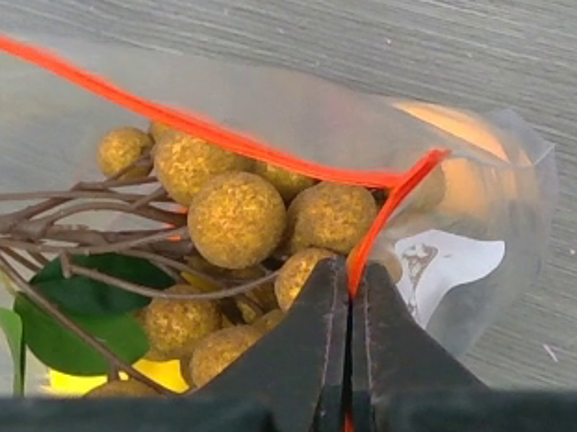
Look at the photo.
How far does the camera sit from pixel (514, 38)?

37.3 cm

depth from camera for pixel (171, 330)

20.8 cm

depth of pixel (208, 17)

42.0 cm

